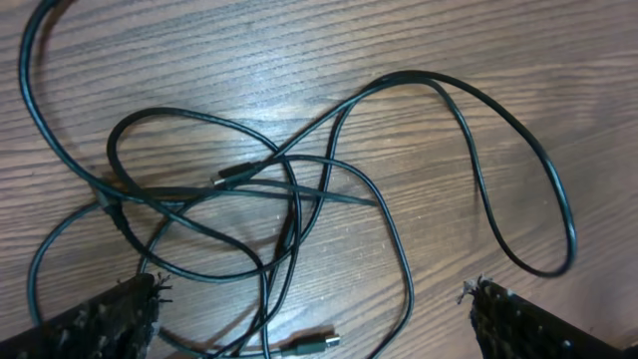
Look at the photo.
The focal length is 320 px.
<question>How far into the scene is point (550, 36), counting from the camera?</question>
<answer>12.6 inches</answer>
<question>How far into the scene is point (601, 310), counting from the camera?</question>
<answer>15.4 inches</answer>
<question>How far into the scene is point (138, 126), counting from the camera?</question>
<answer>8.5 inches</answer>
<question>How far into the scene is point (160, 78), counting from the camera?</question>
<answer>8.6 inches</answer>
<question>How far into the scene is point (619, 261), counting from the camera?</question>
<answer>15.4 inches</answer>
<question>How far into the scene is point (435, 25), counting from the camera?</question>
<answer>11.0 inches</answer>
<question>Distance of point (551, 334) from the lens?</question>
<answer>2.6 inches</answer>
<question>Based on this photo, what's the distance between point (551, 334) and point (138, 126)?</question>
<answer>9.3 inches</answer>
